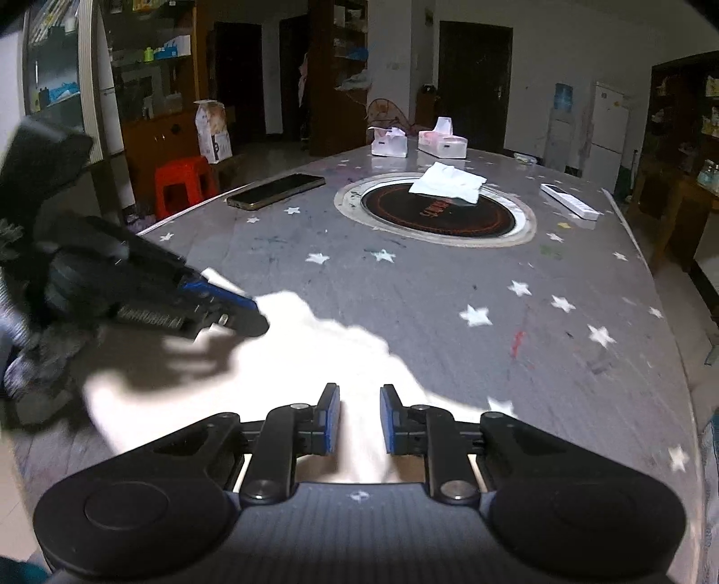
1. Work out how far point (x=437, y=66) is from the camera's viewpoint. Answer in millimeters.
Roughly 3725 millimeters from the viewpoint.
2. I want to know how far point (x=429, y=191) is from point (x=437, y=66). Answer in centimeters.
Straight line: 467.9 centimeters.
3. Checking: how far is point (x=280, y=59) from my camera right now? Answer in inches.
It's roughly 145.8 inches from the lens.
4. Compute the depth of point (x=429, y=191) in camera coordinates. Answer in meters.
About 0.539 meters from the camera.
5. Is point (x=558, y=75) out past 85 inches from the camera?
yes
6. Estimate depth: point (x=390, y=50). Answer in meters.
Point (x=390, y=50) sits about 3.235 meters away.
